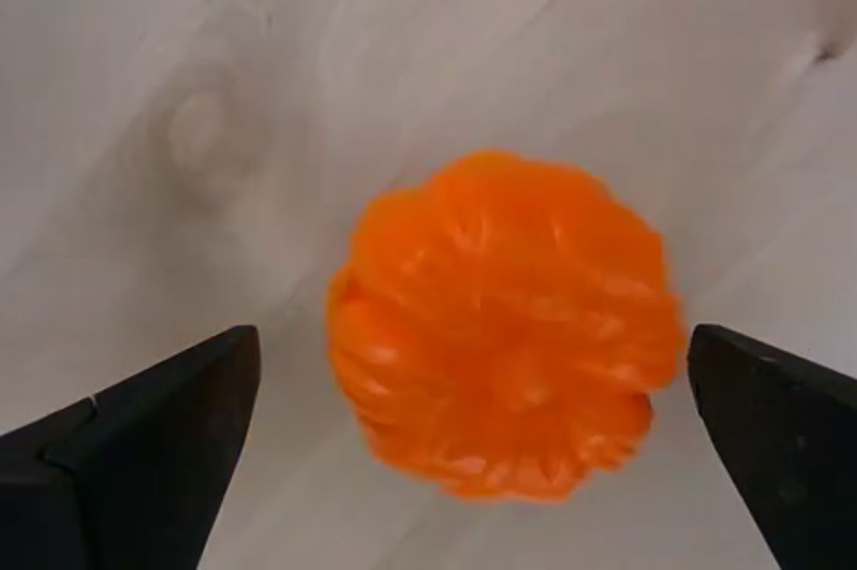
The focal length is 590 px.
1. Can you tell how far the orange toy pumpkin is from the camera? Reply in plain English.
Depth: 0.079 meters.
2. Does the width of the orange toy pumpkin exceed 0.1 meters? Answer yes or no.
No.
